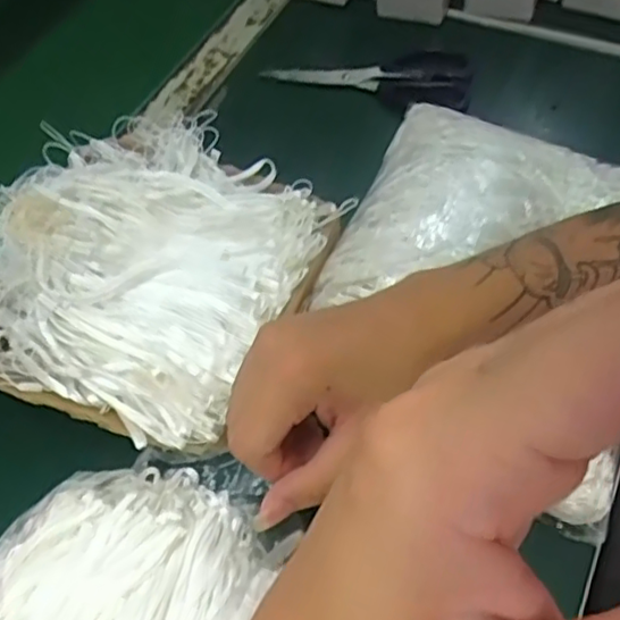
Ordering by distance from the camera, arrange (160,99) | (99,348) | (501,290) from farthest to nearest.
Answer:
1. (160,99)
2. (99,348)
3. (501,290)

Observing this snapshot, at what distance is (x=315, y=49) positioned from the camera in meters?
0.618

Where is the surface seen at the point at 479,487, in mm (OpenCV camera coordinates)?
(25, 26, 105)

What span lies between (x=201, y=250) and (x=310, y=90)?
24.6 centimetres

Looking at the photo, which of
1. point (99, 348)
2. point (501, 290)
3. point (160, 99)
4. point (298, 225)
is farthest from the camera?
point (160, 99)

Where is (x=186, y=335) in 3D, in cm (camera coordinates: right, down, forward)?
(-7.3, 1.5, 42.2)

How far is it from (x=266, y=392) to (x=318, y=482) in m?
0.054

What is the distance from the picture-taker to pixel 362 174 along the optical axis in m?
0.644

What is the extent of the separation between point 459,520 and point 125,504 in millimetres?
327

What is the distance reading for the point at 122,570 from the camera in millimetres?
383

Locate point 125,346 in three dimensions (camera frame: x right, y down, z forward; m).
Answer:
(-0.110, 0.022, 0.423)

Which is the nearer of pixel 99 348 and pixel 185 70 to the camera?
pixel 99 348

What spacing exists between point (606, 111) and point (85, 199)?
0.418m

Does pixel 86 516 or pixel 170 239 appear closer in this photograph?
pixel 86 516

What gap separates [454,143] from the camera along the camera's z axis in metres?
0.501

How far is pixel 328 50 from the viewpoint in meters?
0.615

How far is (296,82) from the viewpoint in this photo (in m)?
0.615

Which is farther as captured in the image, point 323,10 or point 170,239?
point 323,10

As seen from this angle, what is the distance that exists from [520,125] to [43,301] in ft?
1.336

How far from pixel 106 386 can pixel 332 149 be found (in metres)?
0.319

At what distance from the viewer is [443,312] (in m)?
0.380

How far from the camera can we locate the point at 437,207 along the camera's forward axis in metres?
0.450

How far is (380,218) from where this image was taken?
1.494 feet
